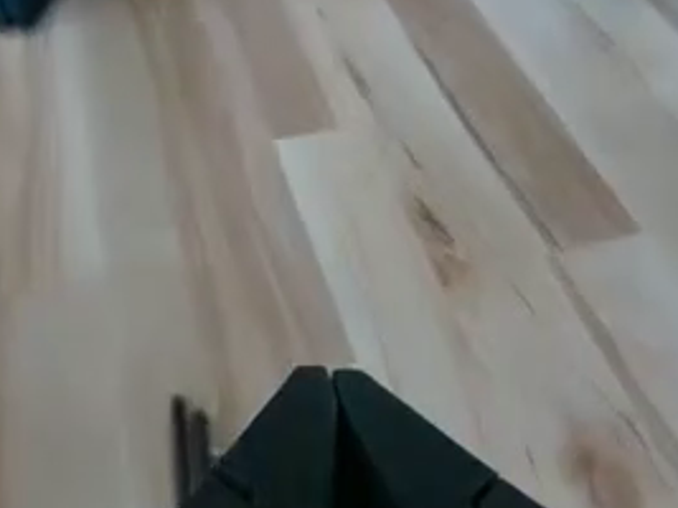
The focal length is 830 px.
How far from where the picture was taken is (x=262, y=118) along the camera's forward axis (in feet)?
1.325

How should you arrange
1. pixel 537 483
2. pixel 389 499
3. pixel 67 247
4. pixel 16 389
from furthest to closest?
pixel 67 247 > pixel 16 389 > pixel 537 483 > pixel 389 499

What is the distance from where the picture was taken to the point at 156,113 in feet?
1.333

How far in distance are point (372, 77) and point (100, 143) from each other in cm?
14.0

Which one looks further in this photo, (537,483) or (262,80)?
(262,80)

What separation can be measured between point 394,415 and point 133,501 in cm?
20.7

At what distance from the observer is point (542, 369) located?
1.011ft

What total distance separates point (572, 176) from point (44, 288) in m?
0.233

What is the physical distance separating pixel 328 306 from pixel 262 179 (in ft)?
0.259

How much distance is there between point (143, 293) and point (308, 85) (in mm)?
150

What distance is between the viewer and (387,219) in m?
0.357

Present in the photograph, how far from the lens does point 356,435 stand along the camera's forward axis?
8.5cm

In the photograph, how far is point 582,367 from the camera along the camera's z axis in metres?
0.308

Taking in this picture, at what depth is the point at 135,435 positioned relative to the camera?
0.288 metres

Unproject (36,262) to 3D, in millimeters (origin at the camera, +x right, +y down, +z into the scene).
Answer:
(-130, 4, 342)

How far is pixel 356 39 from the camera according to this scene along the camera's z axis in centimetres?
44.4

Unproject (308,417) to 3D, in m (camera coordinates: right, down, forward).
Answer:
(-0.003, 0.018, 0.088)

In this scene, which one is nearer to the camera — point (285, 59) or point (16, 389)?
point (16, 389)

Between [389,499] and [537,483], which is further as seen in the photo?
[537,483]

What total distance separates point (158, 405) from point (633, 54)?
0.297m

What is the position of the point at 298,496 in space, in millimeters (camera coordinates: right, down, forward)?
(-4, 21, 70)

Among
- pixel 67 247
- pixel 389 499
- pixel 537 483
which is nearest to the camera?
pixel 389 499

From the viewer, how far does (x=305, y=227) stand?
14.00 inches
